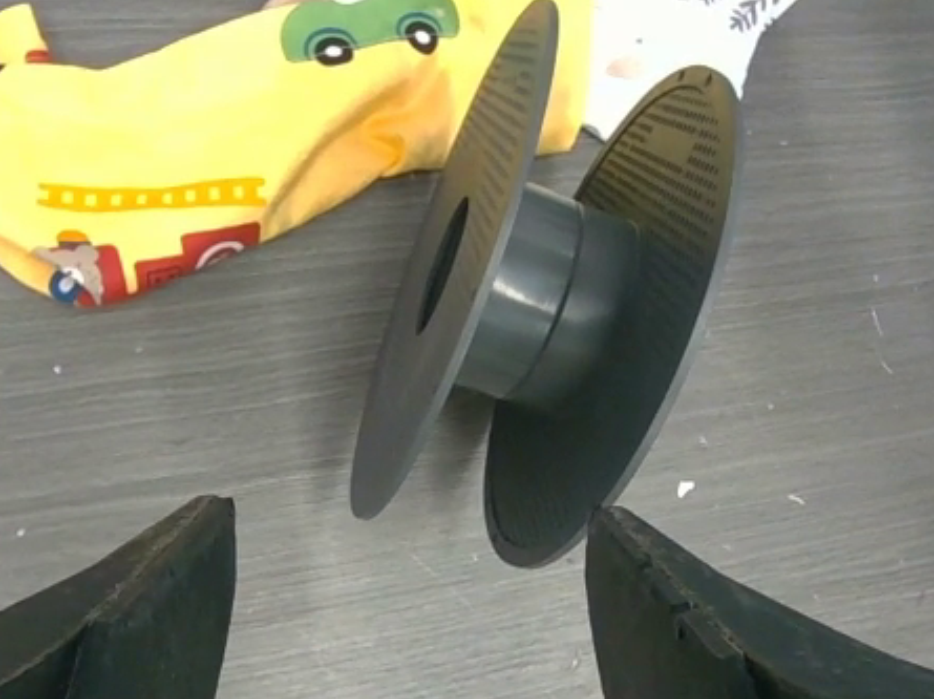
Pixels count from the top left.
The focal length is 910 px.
**how much distance between gripper fingers and the yellow printed cloth near [141, 131]
No need to be exact. Spell it out.**
thirty-two centimetres

